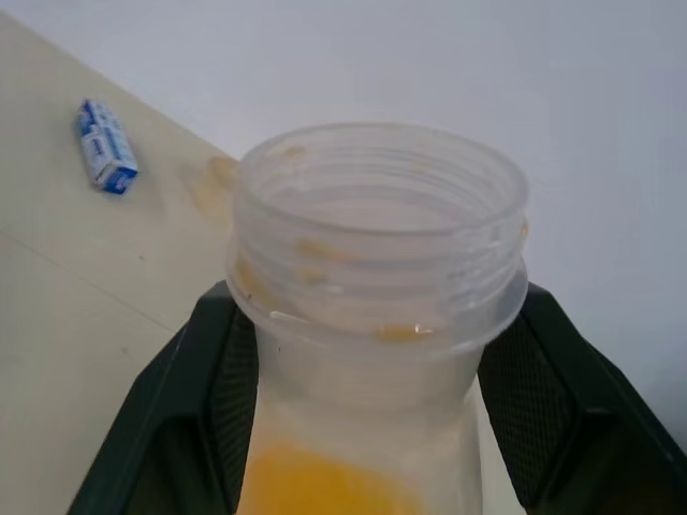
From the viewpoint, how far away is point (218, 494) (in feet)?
0.216

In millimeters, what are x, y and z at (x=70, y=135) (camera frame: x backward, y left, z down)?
(-483, 307, -141)

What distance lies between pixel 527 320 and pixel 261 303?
4.5 cm

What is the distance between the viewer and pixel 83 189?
16.69 inches

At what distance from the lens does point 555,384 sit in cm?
6.2

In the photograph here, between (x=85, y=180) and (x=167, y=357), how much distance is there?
0.451m

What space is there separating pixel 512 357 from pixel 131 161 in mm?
459

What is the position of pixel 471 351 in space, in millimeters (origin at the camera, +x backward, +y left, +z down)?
(-70, -22, 15)

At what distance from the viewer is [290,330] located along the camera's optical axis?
0.068 m

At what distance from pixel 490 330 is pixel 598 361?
16 mm

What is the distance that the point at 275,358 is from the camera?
7.4 cm

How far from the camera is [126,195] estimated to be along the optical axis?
1.491ft

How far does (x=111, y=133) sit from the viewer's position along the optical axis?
468mm

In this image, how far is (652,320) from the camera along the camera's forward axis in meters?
0.853

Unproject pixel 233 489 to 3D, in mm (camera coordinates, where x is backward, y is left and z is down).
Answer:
(-69, 17, 38)

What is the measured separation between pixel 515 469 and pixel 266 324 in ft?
0.161

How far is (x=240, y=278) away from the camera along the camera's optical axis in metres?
0.075
